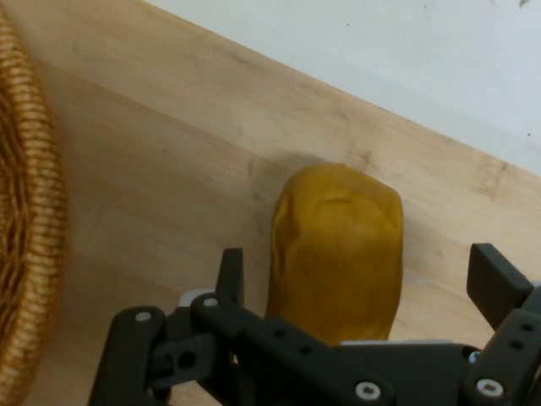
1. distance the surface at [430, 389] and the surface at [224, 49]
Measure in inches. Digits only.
7.4
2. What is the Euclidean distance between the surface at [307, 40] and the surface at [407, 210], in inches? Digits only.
4.0
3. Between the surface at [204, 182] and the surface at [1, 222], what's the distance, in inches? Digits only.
3.5
